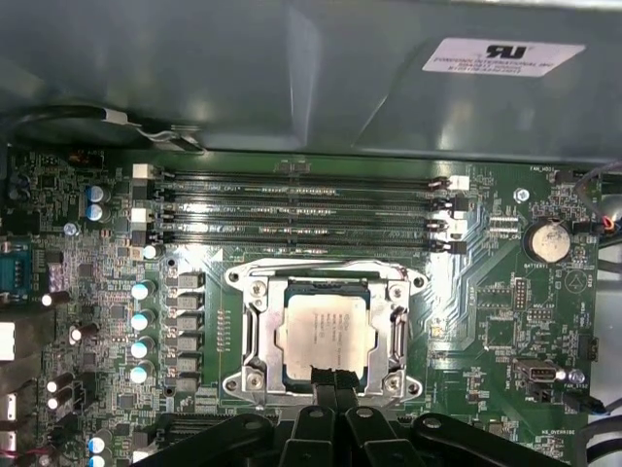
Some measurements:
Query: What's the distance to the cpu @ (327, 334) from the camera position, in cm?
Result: 19 cm.
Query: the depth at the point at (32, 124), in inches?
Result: 5 in.
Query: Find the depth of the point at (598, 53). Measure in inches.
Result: 3 in.
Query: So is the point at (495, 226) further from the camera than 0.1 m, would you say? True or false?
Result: True.
